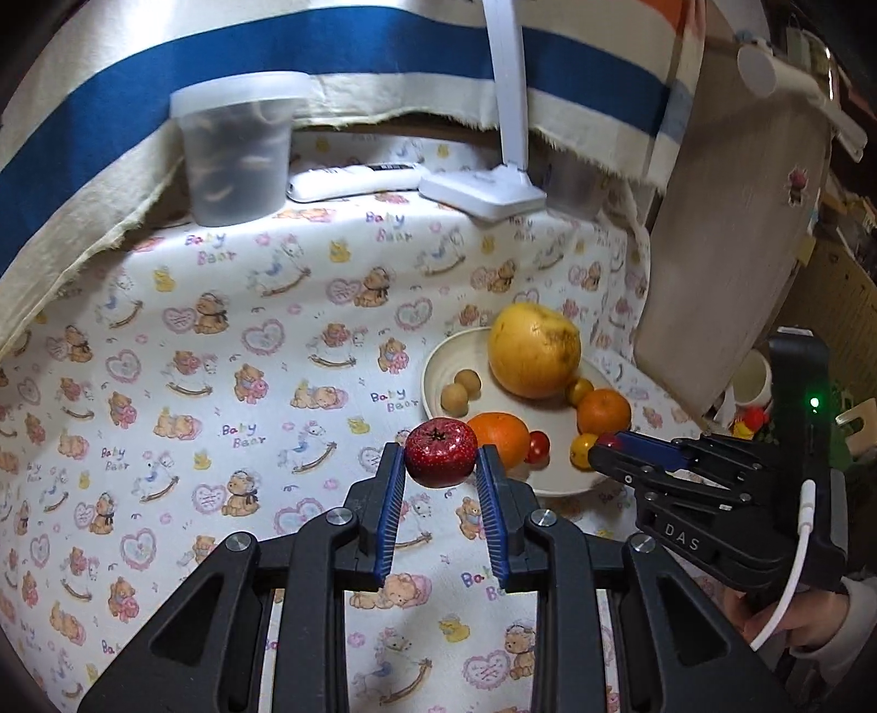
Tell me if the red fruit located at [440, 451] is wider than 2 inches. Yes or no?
no
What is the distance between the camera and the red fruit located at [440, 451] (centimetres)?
Its depth is about 11 centimetres.
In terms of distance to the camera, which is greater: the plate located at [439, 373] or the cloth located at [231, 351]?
The farther one is the plate.
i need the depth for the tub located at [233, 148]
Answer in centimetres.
The tub located at [233, 148] sits about 15 centimetres away.
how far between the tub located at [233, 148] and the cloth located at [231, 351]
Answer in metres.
Somewhere around 0.15 metres.
